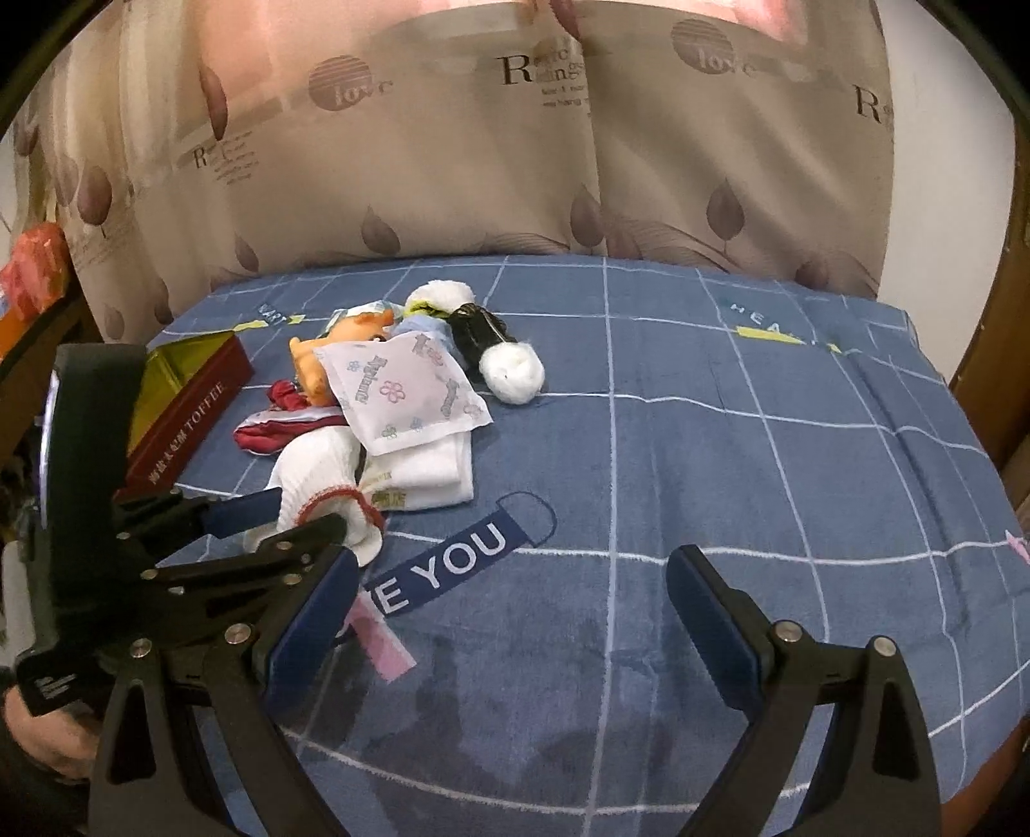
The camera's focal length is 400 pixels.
How far away from the viewer does the white fluffy ball at pixel [511, 370] sit (inches)? 10.5 inches
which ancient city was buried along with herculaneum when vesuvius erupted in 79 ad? pompeii
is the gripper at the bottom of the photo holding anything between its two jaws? no, the jaws at the bottom are wide open with nothing gripped between them.
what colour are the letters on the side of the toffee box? white
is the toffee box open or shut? open
